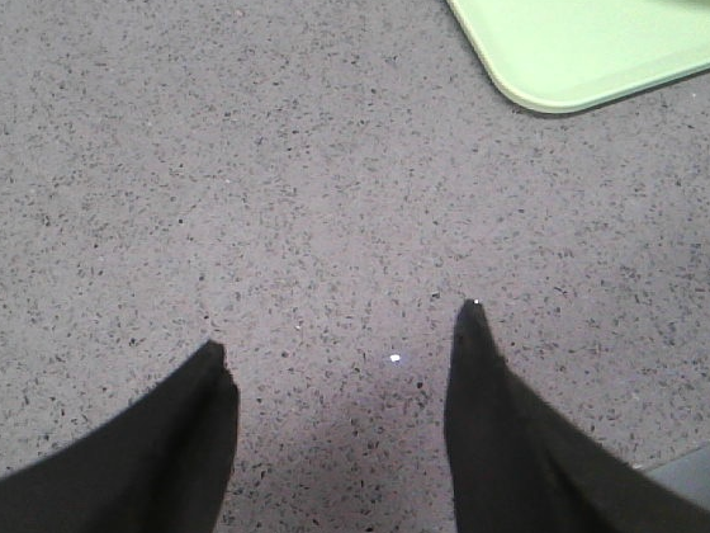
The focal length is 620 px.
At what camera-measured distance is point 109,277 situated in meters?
0.29

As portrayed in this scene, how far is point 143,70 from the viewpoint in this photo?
1.118 ft

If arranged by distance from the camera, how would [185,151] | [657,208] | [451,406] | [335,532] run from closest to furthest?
[451,406] → [335,532] → [657,208] → [185,151]

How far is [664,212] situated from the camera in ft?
0.96

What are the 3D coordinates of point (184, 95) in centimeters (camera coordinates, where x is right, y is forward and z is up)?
(-9.2, 33.3, 9.2)

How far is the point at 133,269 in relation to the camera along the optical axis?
0.956 feet

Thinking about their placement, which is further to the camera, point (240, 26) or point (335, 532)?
point (240, 26)

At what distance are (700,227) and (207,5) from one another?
11.34 inches

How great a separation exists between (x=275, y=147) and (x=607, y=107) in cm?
17.2

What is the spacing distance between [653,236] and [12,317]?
295 millimetres

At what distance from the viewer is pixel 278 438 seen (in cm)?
25.7

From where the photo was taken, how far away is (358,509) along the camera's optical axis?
0.804 feet

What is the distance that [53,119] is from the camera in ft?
1.08

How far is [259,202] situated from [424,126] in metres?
0.09

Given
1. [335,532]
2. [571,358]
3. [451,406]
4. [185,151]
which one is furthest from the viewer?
[185,151]

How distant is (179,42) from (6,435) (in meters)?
0.22

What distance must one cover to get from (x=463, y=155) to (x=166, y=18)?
19.0cm

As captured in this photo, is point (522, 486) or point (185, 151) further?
point (185, 151)

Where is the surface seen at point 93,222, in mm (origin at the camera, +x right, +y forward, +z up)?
(-127, 302, 21)

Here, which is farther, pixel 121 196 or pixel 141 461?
pixel 121 196

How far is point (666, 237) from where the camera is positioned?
0.29m

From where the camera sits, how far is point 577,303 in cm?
27.6

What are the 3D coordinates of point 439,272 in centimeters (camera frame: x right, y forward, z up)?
(3.9, 28.5, -0.3)
